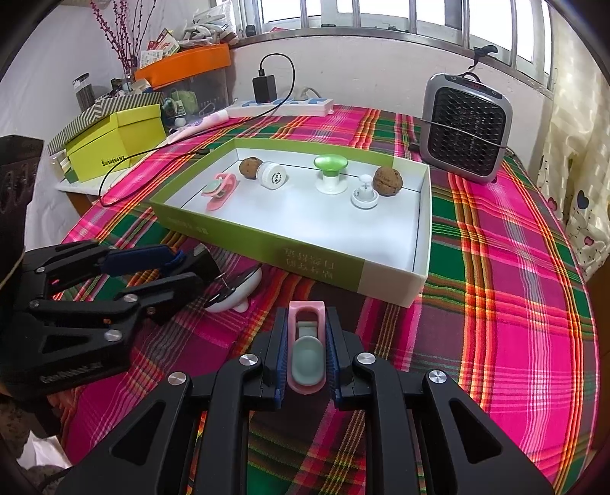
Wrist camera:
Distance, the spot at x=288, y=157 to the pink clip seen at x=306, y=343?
22.5 centimeters
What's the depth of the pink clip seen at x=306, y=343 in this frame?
10.1 centimeters
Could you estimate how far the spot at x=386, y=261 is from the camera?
16.9 centimeters
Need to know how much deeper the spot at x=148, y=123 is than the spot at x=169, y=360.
25.5 centimeters
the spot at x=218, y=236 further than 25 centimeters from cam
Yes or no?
no
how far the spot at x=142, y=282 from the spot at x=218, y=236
8.7 centimeters
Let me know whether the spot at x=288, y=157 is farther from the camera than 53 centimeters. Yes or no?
no
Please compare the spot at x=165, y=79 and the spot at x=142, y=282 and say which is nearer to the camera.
the spot at x=142, y=282
